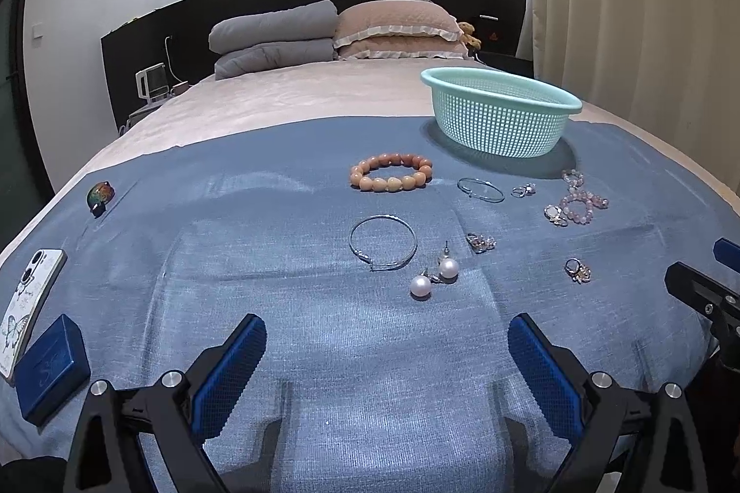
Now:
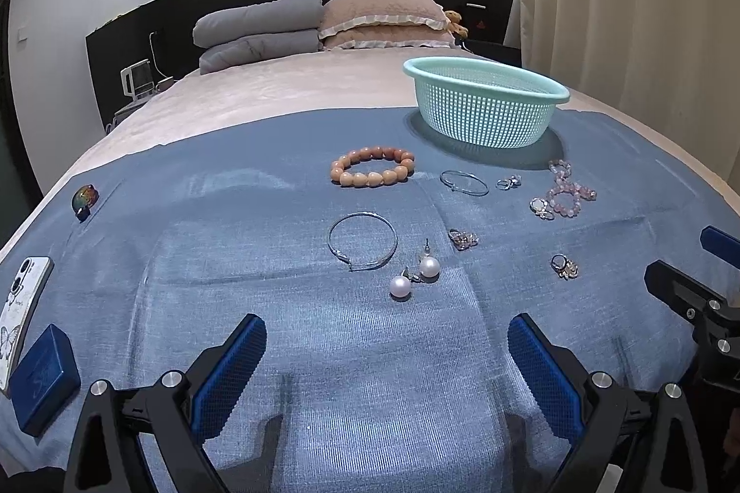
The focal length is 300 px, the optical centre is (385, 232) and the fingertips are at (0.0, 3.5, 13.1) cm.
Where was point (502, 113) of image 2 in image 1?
[516, 123]
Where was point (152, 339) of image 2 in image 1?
[169, 333]
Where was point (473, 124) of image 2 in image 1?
[489, 133]
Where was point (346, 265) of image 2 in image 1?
[367, 265]
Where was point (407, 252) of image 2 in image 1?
[426, 253]
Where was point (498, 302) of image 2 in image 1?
[514, 303]
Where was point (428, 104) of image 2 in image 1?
[445, 114]
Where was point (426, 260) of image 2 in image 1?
[445, 262]
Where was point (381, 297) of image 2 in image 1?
[401, 296]
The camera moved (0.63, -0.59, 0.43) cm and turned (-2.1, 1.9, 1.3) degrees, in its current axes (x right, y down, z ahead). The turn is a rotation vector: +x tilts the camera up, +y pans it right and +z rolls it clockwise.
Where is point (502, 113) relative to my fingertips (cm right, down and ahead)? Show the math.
In image 1: (516, 123)
Lens distortion: too large to triangulate
Depth by eye: about 26.2 cm
Right of the camera: about 11.4 cm
Down from the camera: about -11.7 cm
From the fingertips = (right, down, depth) - fingertips = (11.4, -11.7, 26.2) - (0.0, 3.5, 13.1) = (11.4, -15.2, 13.1) cm
Between the fingers? no
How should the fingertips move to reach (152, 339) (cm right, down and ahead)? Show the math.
In image 1: (169, 333)
Lens distortion: too large to triangulate
Depth by eye: about 12.6 cm
Right of the camera: about -13.4 cm
Down from the camera: about 6.2 cm
From the fingertips = (right, down, depth) - fingertips = (-13.4, 6.2, 12.6) - (0.0, 3.5, 13.1) = (-13.4, 2.7, -0.5) cm
Between the fingers? no
